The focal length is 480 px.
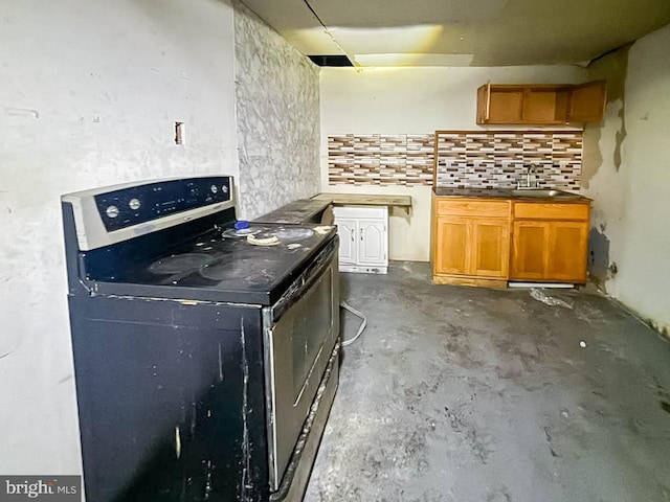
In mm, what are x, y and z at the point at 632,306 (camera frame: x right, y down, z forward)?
(2391, 450, 3854)

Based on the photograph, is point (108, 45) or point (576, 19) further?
point (576, 19)

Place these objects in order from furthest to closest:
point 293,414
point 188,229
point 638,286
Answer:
point 638,286 > point 188,229 > point 293,414

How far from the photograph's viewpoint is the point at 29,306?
1.34 metres

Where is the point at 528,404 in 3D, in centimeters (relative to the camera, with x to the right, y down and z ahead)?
(101, 80, 250)

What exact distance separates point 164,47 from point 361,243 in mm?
3257

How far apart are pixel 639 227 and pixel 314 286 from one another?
3.19m

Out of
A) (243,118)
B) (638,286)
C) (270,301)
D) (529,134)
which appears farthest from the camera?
(529,134)

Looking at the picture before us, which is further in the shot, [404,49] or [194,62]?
[404,49]

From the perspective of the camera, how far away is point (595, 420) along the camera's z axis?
7.71 feet

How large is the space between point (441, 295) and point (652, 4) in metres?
2.57

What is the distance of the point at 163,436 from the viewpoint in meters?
1.46

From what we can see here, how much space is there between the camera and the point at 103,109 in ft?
5.39

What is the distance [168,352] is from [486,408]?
173 centimetres

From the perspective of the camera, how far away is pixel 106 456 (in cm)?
153

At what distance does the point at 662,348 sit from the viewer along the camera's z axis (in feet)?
10.4

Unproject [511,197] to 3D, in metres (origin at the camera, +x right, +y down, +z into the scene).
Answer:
(1.67, -0.51, 4.53)

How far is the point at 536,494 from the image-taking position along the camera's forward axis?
1.86 m

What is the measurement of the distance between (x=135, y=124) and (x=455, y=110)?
4.07m

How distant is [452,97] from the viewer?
5.17 m

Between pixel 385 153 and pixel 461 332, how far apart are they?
2.57 m

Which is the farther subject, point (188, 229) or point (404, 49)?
point (404, 49)

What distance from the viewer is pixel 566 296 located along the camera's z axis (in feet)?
14.1
